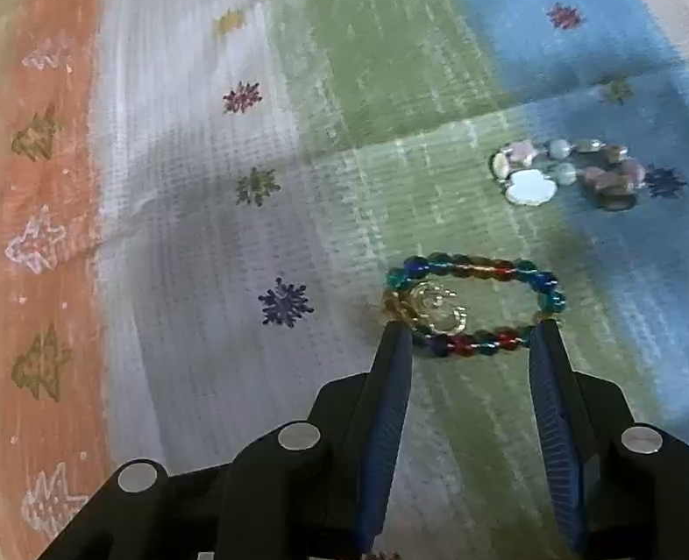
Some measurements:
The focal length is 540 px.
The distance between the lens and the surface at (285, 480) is 3.0 in.
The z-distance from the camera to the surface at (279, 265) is 9.2 in.
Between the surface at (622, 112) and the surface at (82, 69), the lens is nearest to the surface at (622, 112).
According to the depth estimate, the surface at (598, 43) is 10.1 in from the camera.
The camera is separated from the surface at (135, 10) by 12.0 in.
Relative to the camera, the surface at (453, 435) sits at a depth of 8.0 in.
